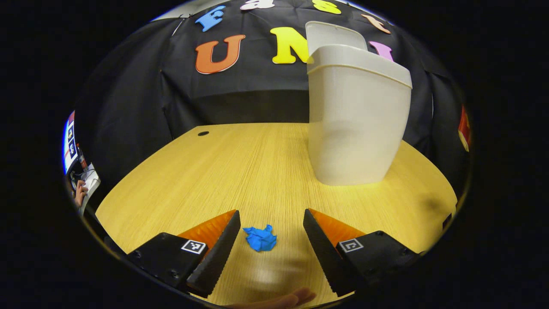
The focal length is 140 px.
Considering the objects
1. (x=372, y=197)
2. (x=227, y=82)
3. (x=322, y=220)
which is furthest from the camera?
(x=227, y=82)

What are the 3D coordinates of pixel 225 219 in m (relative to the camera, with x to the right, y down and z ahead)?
(-0.048, 0.071, 0.120)

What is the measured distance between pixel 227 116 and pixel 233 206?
0.561 meters

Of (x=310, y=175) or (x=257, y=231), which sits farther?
(x=310, y=175)

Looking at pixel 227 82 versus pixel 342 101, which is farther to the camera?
pixel 227 82

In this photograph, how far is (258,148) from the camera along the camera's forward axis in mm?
399

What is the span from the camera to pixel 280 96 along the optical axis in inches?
21.91

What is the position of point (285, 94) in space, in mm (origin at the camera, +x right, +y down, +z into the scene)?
(52, -316, 550)

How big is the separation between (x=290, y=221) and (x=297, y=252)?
0.058m

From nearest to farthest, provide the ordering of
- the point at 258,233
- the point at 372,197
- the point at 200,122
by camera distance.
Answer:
the point at 258,233, the point at 372,197, the point at 200,122

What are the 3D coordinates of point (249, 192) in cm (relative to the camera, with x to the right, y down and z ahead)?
(-4.3, 7.4, 24.1)

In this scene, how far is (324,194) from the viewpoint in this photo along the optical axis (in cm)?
23.0

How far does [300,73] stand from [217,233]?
0.665m

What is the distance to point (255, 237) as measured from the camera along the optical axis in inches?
5.92

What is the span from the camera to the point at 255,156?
0.360 meters

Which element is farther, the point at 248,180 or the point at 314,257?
the point at 248,180

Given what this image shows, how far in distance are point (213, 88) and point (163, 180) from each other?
21.48 inches

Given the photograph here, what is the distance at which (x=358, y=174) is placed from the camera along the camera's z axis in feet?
0.734

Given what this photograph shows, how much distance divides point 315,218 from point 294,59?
673 millimetres

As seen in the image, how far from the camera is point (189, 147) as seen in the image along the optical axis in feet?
1.414

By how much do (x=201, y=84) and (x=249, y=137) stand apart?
450 millimetres

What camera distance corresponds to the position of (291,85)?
527 millimetres

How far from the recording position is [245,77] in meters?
0.527
